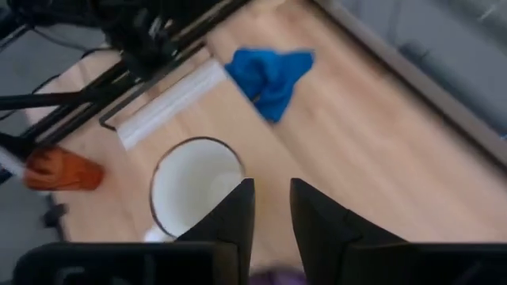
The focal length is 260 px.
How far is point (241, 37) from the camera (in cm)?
62.2
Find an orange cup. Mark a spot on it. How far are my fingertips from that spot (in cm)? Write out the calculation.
Where the fingertips would meet: at (278, 187), depth ≈ 10.9 cm
Orange cup: at (59, 170), depth ≈ 47.7 cm
Forward = object depth − fingertip depth = 47.7 − 10.9 = 36.8 cm
Right of the fingertips ≈ -37.6 cm
Down from the fingertips ≈ 3.2 cm
Straight-line distance = √(forward² + right² + down²) = √(36.8² + (-37.6)² + 3.2²) = 52.7 cm
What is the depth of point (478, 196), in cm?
41.3
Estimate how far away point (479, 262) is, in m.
0.036
